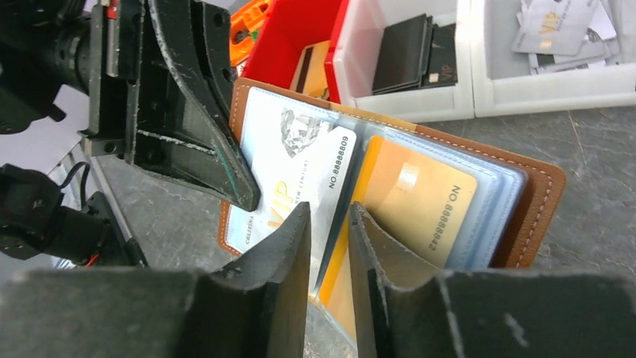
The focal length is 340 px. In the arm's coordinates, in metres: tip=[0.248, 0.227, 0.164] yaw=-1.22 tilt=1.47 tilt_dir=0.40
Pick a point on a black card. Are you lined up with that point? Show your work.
Black card: pixel (440, 77)
Spot straight below the gripper: (335, 213)
Error right in the picture ~ 0.055 m
Error up in the picture ~ 0.199 m
Picture right, in the arm's axes = (cos(yaw), sin(yaw)) = (cos(-1.22), sin(-1.22)) = (0.344, -0.939)
Picture up, in the arm's axes = (-sin(yaw), cos(yaw)) = (0.939, 0.344)
Move = error right * picture right + error up * picture up = 0.055 * (0.344, -0.939) + 0.199 * (0.939, 0.344) = (0.206, 0.017) m
Goal = tip + move = (0.248, 0.227) + (0.206, 0.017) = (0.454, 0.244) m
Distance to move = sqrt(0.206**2 + 0.017**2) = 0.207 m
Lined up (within 0.02 m)? 0.207 >= 0.02, so no
